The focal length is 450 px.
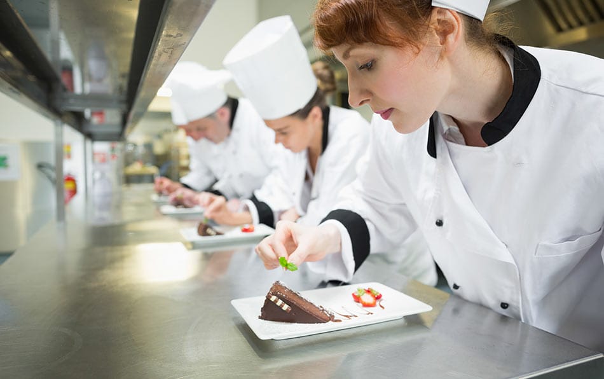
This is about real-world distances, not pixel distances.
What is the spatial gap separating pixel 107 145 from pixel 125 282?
2764 millimetres

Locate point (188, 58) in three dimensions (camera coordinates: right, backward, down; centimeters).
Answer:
(-133, -523, -153)

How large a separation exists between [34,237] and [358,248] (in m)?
1.25

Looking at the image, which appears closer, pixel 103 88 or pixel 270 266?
pixel 270 266

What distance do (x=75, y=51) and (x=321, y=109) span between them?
1000 millimetres

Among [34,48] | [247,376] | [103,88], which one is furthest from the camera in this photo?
[103,88]

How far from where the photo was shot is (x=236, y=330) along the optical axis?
30.0 inches

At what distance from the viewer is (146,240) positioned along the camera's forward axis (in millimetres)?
1608

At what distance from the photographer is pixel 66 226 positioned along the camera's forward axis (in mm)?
1937

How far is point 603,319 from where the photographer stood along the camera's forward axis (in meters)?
0.92

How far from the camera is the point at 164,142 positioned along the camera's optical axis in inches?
201

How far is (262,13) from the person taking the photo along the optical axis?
203 inches

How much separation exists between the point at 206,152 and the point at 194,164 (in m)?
0.56

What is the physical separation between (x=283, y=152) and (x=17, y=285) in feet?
4.83

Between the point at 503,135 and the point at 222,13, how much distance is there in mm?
5064

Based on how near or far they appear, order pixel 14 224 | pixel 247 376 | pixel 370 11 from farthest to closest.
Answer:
pixel 14 224, pixel 370 11, pixel 247 376

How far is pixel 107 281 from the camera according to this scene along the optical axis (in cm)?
108

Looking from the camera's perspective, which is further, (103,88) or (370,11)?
(103,88)

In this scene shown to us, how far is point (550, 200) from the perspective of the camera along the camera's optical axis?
833 millimetres

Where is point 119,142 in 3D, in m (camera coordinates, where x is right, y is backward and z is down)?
(-1.49, -3.66, -0.38)

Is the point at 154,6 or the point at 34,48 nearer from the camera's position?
the point at 154,6

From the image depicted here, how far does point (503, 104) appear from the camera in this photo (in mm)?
891

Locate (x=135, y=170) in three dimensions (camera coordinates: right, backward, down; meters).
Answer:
(-1.86, -4.99, -0.21)
